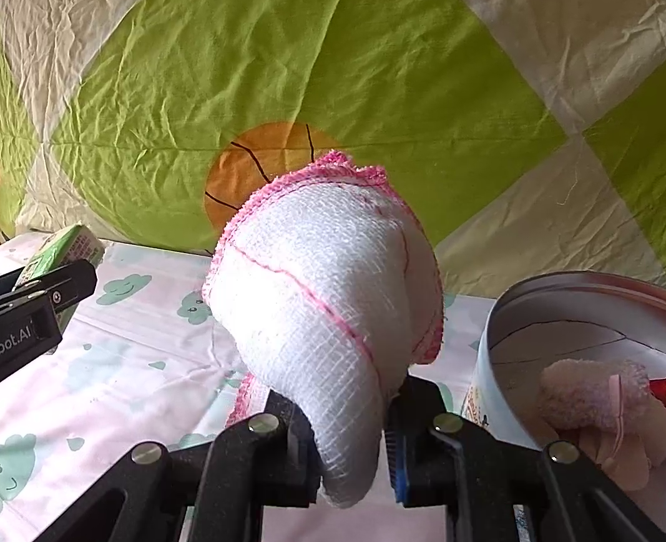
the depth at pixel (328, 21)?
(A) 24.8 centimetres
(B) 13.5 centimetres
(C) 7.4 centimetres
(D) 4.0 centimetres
(A)

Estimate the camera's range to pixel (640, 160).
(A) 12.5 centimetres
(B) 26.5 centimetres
(B)

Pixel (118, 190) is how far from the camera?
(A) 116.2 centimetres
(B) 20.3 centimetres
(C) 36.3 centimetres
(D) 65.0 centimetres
(C)

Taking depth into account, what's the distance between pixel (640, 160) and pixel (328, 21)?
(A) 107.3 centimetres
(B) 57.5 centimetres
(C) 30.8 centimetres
(C)

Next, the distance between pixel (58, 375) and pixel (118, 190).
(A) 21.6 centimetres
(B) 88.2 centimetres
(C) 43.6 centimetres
(A)

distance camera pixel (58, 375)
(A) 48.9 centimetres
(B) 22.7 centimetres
(B)

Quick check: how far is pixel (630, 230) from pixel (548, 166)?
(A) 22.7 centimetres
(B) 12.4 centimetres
(B)

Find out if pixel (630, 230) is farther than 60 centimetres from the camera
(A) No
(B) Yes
(A)

